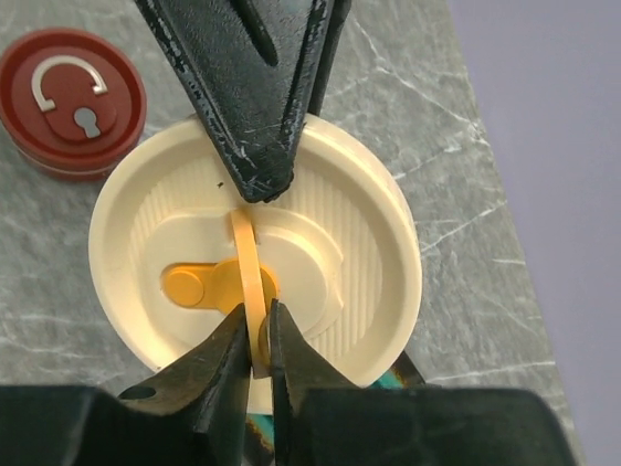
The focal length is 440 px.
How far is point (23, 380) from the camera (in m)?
0.370
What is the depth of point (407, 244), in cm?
13.4
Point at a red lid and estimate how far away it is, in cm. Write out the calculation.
Position in the image: (70, 99)
Opposite edges: (19, 148), (118, 50)
Span in pixels = √((118 − 19)² + (148 − 50)²) = 139 px
Physical span ≈ 11.6 cm
Depth = focal length × physical span ÷ span in pixels = 440 × 11.6 ÷ 139 = 36.7 cm
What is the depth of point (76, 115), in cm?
35.1
